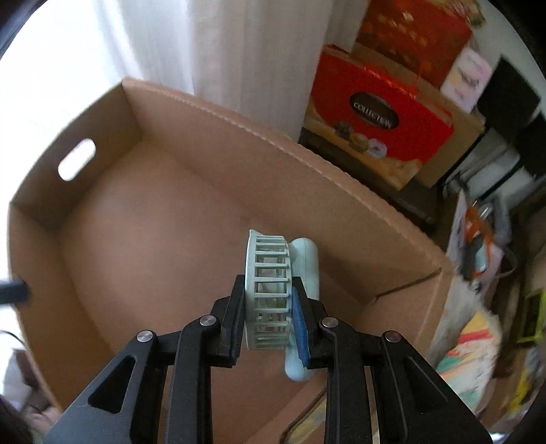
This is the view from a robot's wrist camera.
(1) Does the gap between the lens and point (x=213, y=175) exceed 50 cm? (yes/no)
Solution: No.
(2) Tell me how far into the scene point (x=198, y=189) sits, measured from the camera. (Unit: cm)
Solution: 22.8 cm from the camera.
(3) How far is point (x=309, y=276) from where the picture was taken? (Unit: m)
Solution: I'd say 0.125 m.
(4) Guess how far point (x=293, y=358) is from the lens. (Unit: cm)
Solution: Its depth is about 10.8 cm.
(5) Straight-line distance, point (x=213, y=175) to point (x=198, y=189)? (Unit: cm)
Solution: About 3.0 cm, straight-line.
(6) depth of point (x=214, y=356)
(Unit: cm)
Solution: Point (x=214, y=356) sits about 6.1 cm away.
